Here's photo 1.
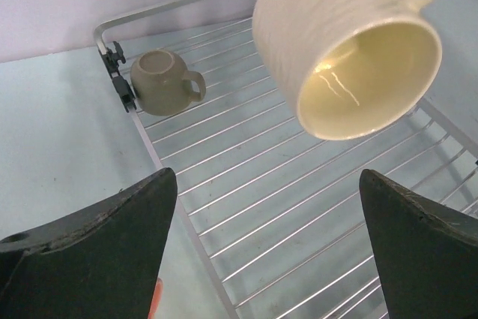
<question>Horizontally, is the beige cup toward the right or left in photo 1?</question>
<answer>left</answer>
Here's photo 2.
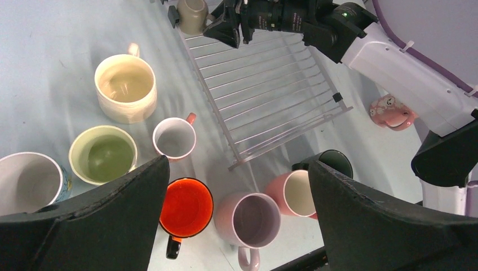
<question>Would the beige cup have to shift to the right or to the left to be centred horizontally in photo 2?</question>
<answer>right</answer>
